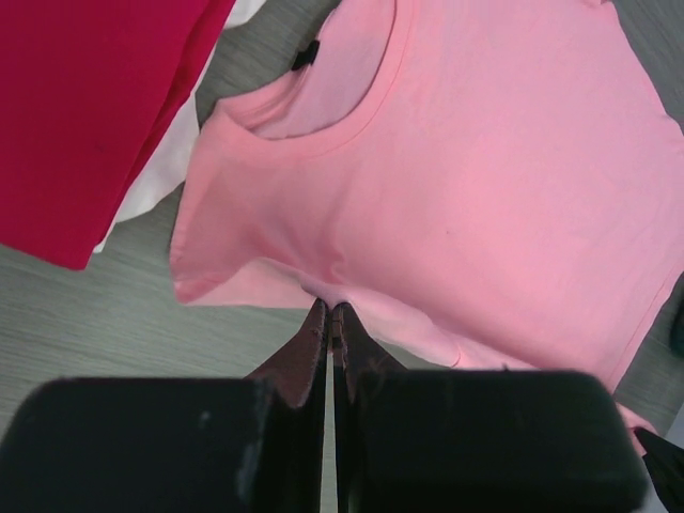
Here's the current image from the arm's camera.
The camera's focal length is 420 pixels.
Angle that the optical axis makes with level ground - 61 degrees
